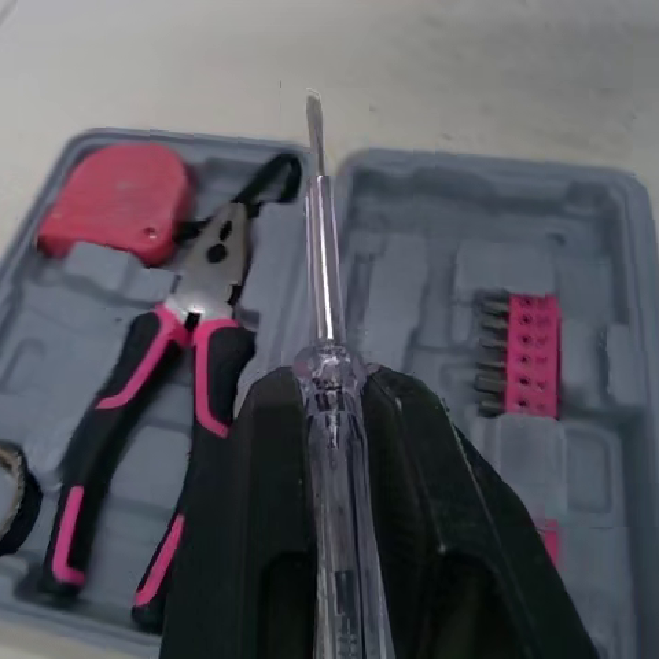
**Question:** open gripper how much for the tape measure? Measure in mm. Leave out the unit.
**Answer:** 59

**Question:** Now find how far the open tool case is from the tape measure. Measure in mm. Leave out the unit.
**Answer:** 127

